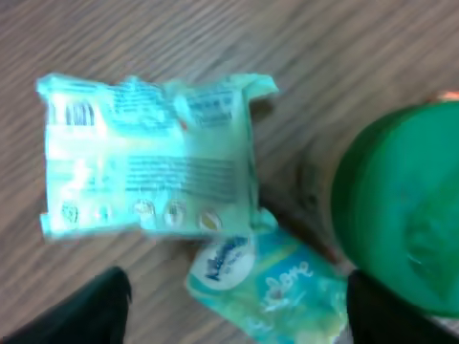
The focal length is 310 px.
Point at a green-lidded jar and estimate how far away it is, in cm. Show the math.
Location: (444, 204)
Edge pixels: (442, 101), (442, 315)
Span in pixels = 315 - 101 = 214 px
True span ~ 6.4 cm
Depth = focal length * true span / span in pixels = 310 * 6.4 / 214 = 9.3 cm
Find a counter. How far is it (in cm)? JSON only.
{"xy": [343, 57], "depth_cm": 16.9}
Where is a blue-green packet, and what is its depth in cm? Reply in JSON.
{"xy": [267, 288], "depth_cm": 14.0}
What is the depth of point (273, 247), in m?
0.142
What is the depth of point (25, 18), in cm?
16.5
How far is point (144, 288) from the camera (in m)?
0.177
